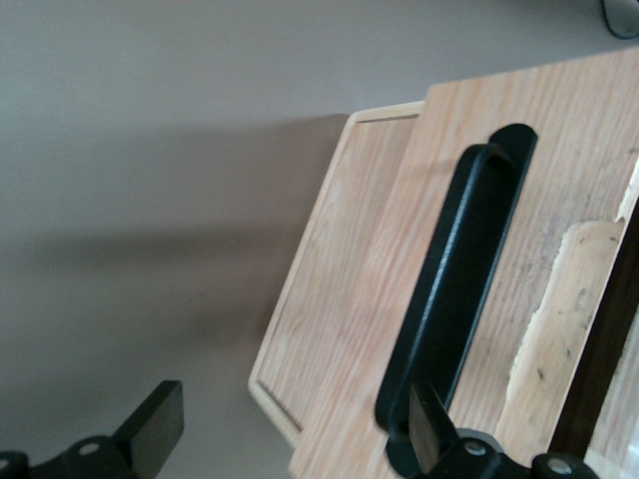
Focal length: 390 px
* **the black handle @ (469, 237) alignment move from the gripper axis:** right 0.084 metres, up 0.051 metres
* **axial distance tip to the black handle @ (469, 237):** 0.034 metres
